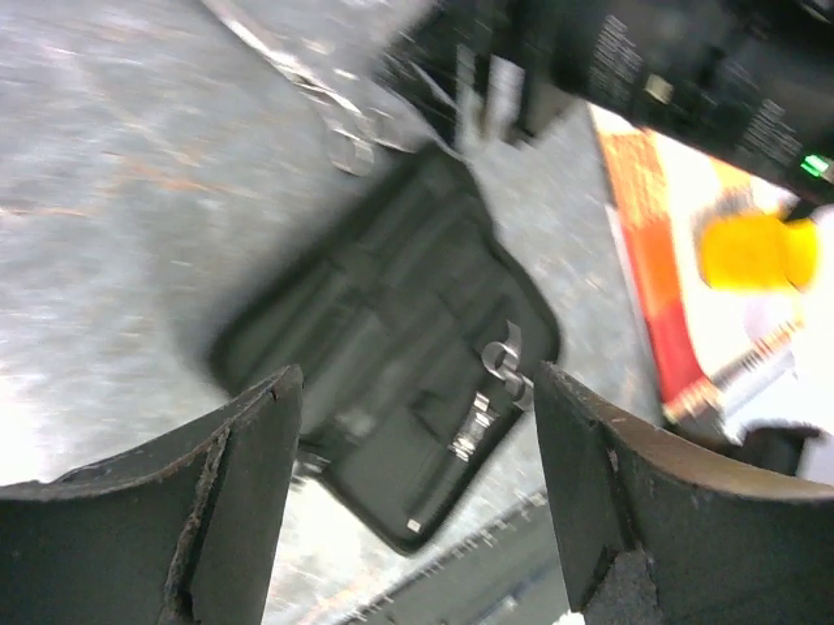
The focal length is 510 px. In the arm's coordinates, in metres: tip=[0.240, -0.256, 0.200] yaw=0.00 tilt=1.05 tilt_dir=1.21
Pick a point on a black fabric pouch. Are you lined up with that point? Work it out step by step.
Black fabric pouch: at (392, 313)
Where the gripper would land if lowered vertically: (258, 364)
Error right in the image ≈ 0.084 m
Error up in the image ≈ 0.033 m
Image right, in the arm's axes = (cos(yaw), sin(yaw)) = (cos(0.00), sin(0.00)) = (1.000, 0.000)
Image up, in the arm's axes = (-sin(yaw), cos(yaw)) = (0.000, 1.000)
Move = error right * image right + error up * image up = 0.084 * (1.000, 0.000) + 0.033 * (0.000, 1.000) = (0.084, 0.033) m
Goal = tip + move = (0.240, -0.256) + (0.084, 0.033) = (0.324, -0.223) m
Length of the move = sqrt(0.084^2 + 0.033^2) = 0.090 m
Lined up (within 0.02 m)? 0.090 >= 0.02, so no
